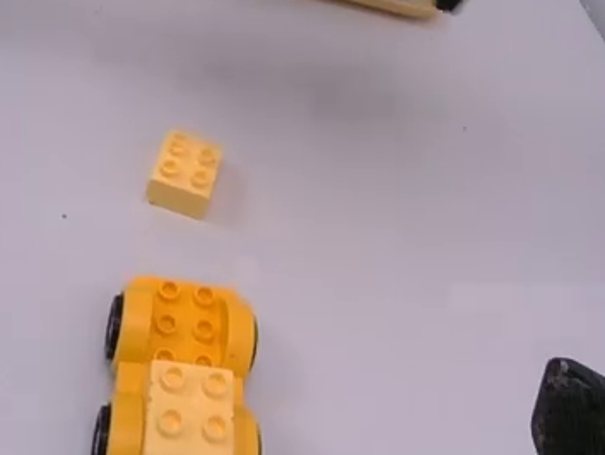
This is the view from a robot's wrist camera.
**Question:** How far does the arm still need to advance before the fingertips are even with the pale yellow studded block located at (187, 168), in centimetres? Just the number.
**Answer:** 23.3

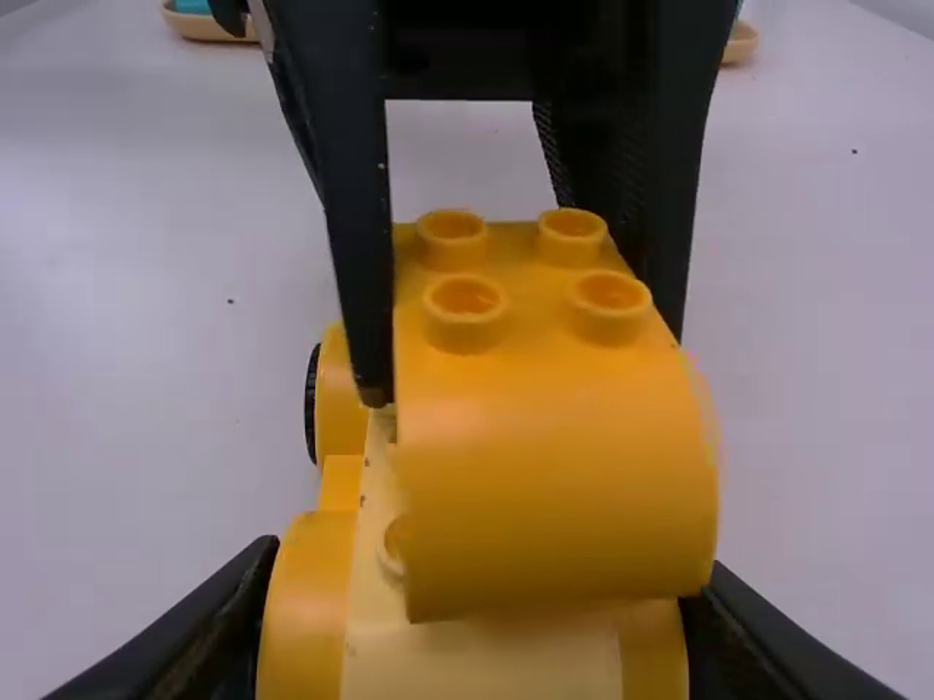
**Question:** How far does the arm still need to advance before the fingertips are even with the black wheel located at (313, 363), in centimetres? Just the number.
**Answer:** 2.9

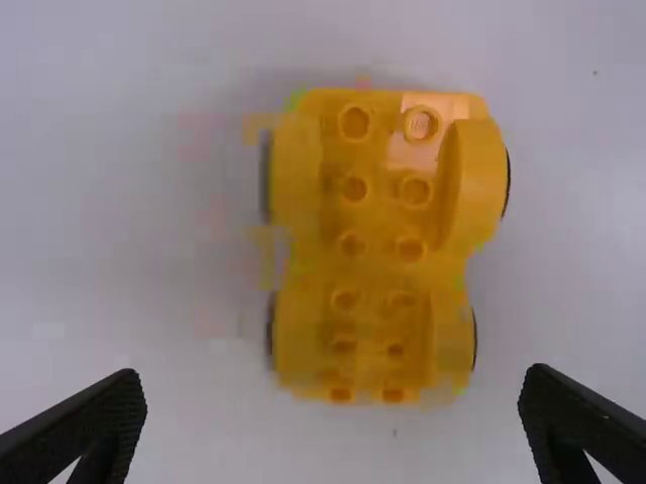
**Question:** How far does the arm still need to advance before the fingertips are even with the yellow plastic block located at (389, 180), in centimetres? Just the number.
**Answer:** 2.4

